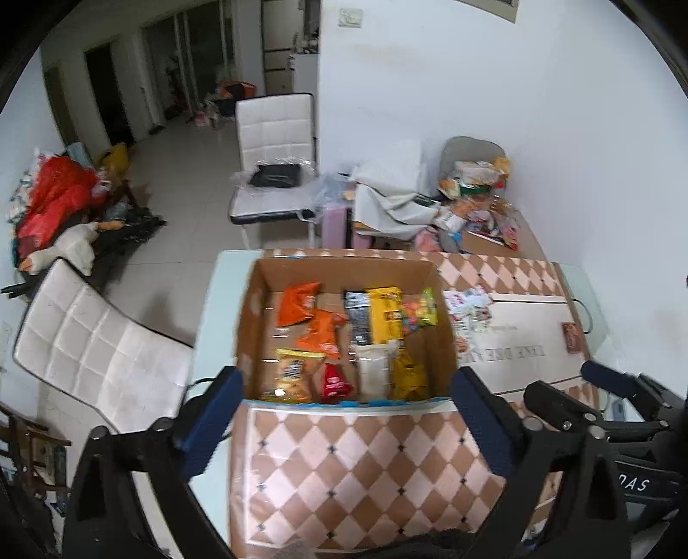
Looking through the camera, the surface at (x=269, y=422) is about 39.6 cm away.
In camera coordinates, the surface at (x=550, y=383) has a depth of 44.5 cm.
The surface at (x=542, y=248) appears at a camera distance of 89.2 cm.
In the comparison between the surface at (x=373, y=317) and the surface at (x=195, y=131), the closer to the camera is the surface at (x=373, y=317).
From the lens, the surface at (x=259, y=481) is about 33.6 cm away.
From the lens, the surface at (x=561, y=311) is about 55.1 cm away.
